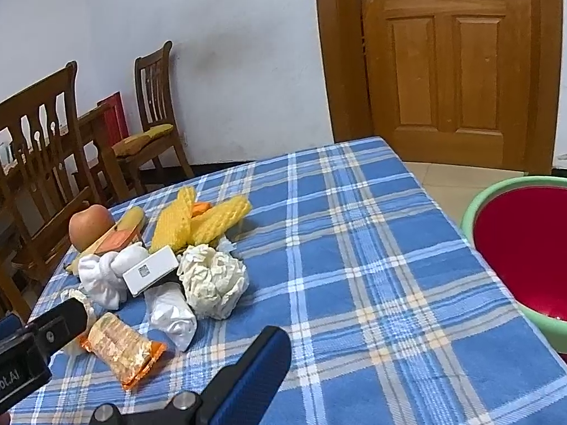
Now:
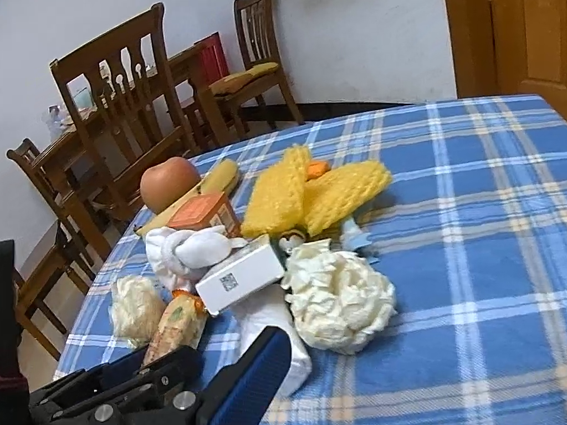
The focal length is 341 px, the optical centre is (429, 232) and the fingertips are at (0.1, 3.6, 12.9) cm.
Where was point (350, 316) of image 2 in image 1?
[217, 281]
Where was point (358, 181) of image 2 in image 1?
[228, 209]
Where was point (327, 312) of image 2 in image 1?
[203, 279]
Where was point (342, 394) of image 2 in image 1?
[217, 343]
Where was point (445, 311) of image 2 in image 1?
[283, 285]
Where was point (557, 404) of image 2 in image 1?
[356, 332]
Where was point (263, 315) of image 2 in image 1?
[167, 296]
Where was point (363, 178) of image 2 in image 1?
[231, 207]
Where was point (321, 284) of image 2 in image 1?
[199, 261]
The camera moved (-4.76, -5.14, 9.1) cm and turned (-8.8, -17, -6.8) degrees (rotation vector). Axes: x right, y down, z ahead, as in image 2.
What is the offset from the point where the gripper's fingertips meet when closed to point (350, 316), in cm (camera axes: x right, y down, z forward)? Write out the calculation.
Match in image 1: (217, 281)
Lens distortion: large, but it has little effect on this depth
Corrected for the turn = (217, 281) rotated by (8.8, 17, 6.8) degrees = (338, 209)
Shift in y = 209 - 316 = -107 px
Pixels from centre = 209 - 232 = -23 px
Depth = (focal length * move down - pixels from centre * move ahead) / shift = (341 * (-5.14) - (-23) * 9.1) / (-107) = (-1752.74 - (-209.3)) / (-107) = -1543.44 / (-107) = 14.4 cm
Right of the camera: about -3.5 cm
Down from the camera: about 3.7 cm
From the fingertips = (right, down, depth) - fingertips = (-3.5, 3.7, 14.4) - (0.1, 3.6, 12.9) = (-3.6, 0.1, 1.5) cm
If I closed now, would that point be between the fingertips? maybe
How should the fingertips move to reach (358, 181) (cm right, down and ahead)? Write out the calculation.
Match in image 1: (228, 209)
Lens distortion: too large to triangulate
Estimated depth: about 24.0 cm
Right of the camera: about -5.1 cm
Down from the camera: about -3.7 cm
From the fingertips = (right, down, depth) - fingertips = (-5.1, -3.7, 24.0) - (0.1, 3.6, 12.9) = (-5.2, -7.3, 11.1) cm
If I closed now, would that point be between the fingertips? no
